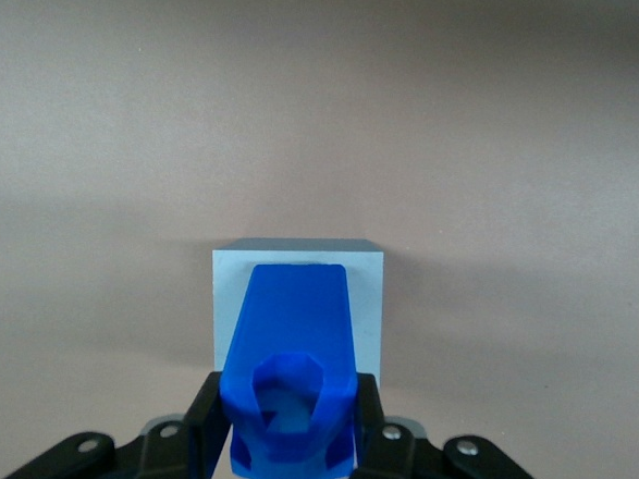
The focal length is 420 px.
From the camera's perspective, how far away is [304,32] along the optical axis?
11.35 inches

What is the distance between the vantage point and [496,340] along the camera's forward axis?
0.306 meters

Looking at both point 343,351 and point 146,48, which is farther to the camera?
point 146,48

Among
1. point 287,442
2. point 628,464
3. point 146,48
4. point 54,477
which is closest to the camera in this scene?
point 54,477

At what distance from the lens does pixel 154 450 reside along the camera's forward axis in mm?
97

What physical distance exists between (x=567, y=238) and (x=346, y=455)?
0.248 meters

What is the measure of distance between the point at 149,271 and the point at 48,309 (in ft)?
0.263

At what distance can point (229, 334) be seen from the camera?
8.78 inches

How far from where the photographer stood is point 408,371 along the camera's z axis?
308 millimetres

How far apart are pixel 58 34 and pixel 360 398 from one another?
1.033 ft

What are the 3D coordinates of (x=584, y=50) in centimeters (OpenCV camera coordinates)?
(18.5, -13.2, 29.0)

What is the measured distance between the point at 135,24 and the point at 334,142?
158 millimetres

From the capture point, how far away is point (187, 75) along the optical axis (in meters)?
0.291

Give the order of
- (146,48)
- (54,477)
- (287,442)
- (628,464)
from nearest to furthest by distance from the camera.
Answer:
(54,477) < (287,442) < (146,48) < (628,464)

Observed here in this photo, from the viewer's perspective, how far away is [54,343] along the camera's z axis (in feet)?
1.003

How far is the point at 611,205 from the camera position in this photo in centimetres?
29.8

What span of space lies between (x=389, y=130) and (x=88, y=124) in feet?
0.689

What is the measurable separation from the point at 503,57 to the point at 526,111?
1.62 inches

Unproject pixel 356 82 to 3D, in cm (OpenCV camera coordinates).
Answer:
(2.6, -10.9, 29.1)

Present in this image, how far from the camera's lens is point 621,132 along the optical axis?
0.965 ft

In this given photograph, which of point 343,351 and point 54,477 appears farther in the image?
point 343,351

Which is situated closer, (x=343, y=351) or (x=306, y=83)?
(x=343, y=351)

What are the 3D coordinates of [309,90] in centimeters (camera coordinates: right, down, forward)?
(-0.7, -10.3, 29.1)
